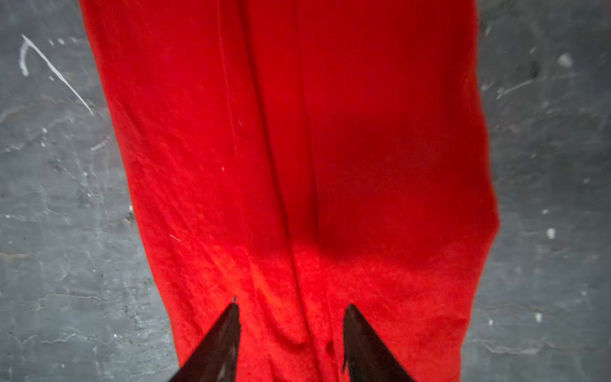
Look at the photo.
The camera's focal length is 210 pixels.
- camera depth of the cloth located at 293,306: 16 cm
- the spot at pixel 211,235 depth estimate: 16 cm
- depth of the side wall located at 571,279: No side wall in this image
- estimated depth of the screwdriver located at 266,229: No screwdriver in view
